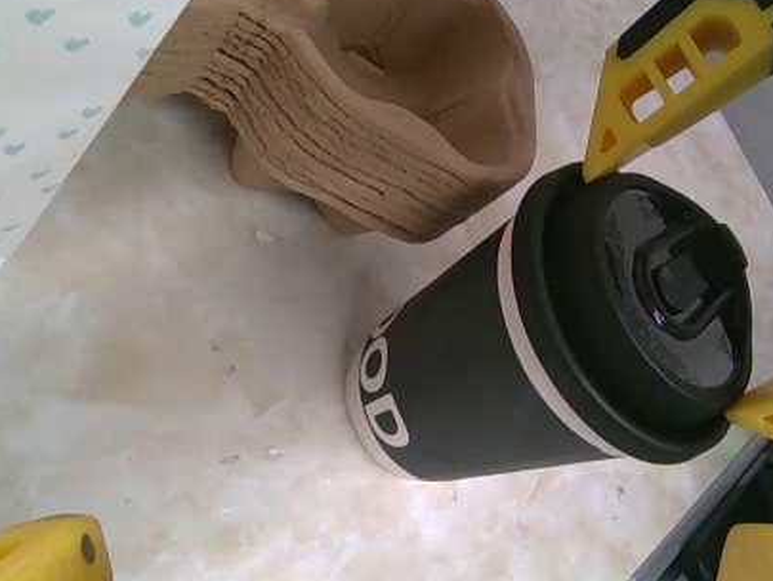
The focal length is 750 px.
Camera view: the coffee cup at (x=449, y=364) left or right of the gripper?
right
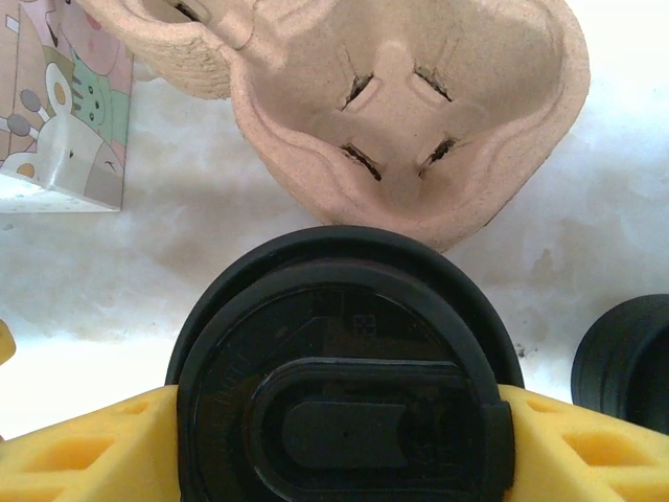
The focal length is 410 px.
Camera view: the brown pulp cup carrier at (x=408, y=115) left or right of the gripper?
right
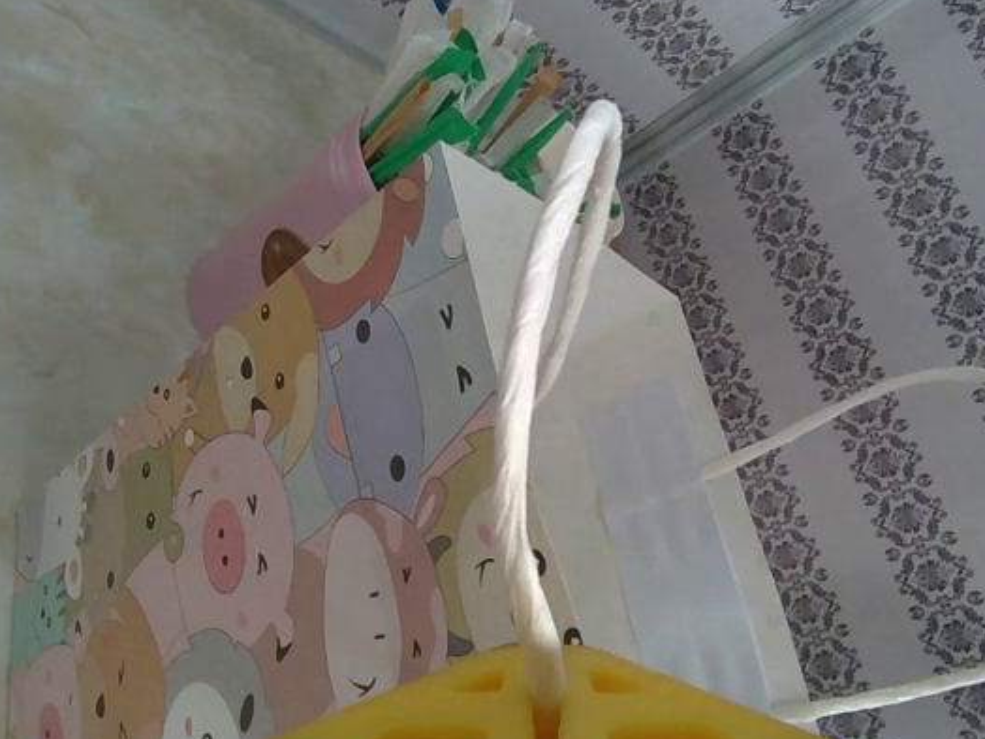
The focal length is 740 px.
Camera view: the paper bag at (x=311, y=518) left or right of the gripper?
left
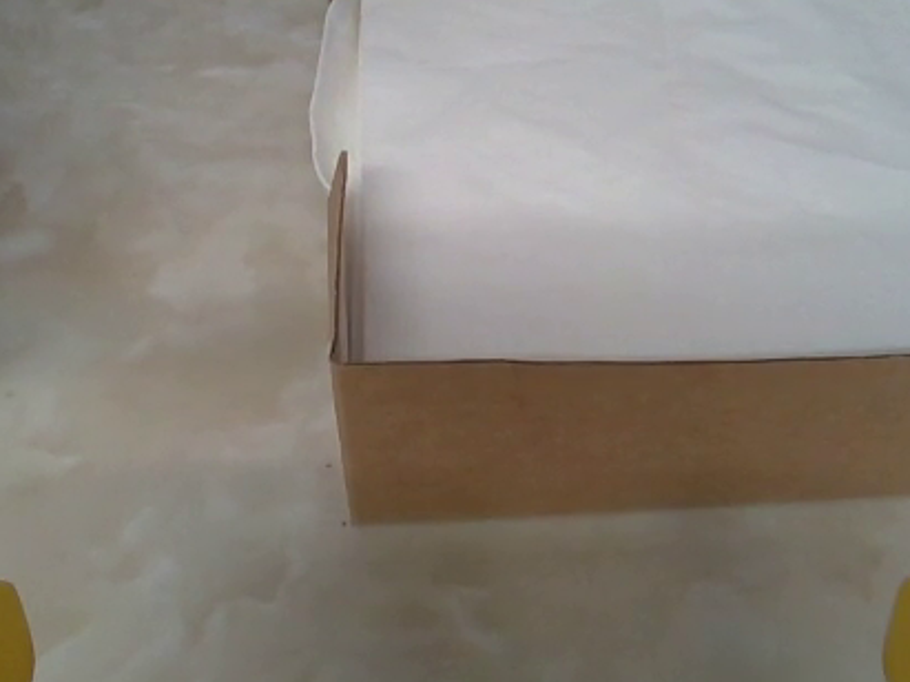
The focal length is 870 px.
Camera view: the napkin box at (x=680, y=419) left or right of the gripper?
right
